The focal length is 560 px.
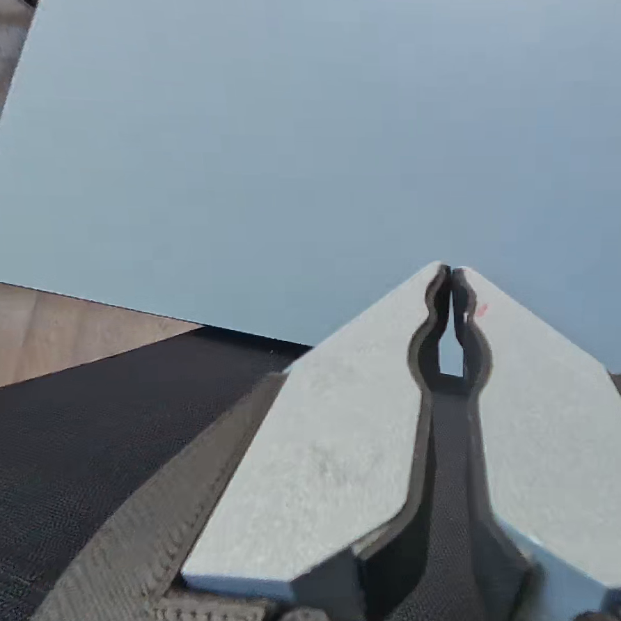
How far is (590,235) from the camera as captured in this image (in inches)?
12.13

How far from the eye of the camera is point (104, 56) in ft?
1.78

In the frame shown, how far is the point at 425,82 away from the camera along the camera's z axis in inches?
15.15

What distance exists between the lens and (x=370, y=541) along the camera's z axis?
68 millimetres

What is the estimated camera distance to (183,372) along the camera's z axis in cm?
37.0

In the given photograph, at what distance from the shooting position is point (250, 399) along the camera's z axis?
96 mm

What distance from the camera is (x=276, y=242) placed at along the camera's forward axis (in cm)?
41.9

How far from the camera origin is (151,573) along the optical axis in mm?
71

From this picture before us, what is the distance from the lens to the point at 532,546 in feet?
0.21
